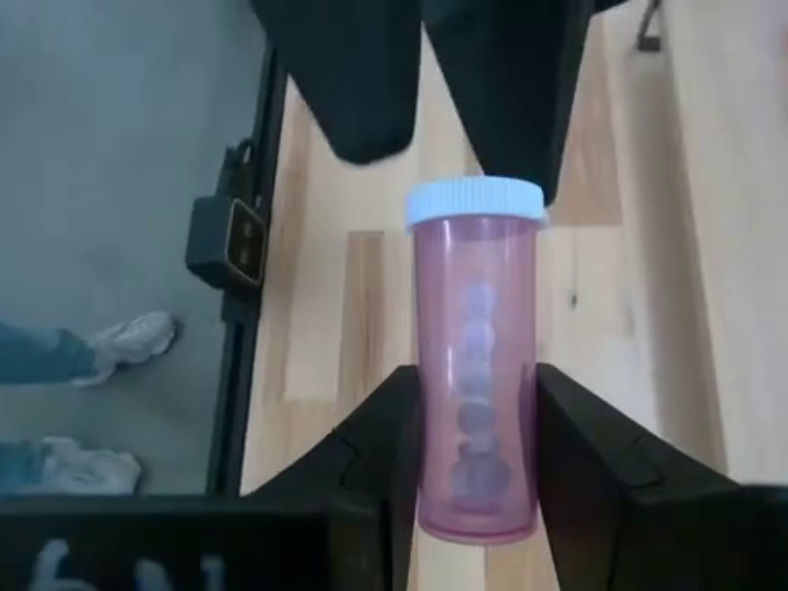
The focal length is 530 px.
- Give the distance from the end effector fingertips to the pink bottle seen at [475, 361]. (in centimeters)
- 2.0 centimeters from the fingertips.
